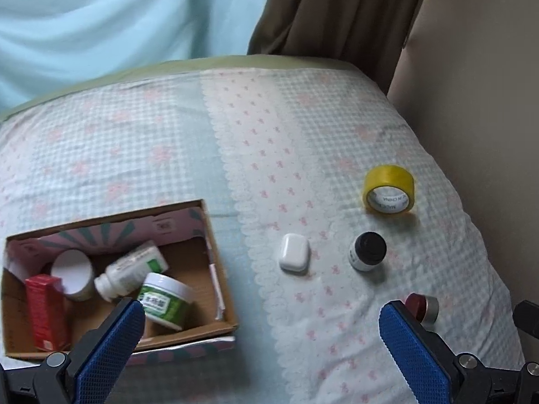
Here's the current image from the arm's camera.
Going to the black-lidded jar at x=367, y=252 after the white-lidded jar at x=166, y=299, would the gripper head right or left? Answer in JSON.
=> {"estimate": "right"}
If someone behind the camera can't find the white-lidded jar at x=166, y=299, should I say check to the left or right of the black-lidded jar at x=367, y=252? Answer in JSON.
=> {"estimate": "left"}
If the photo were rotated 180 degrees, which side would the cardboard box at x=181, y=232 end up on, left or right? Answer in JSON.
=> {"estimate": "right"}
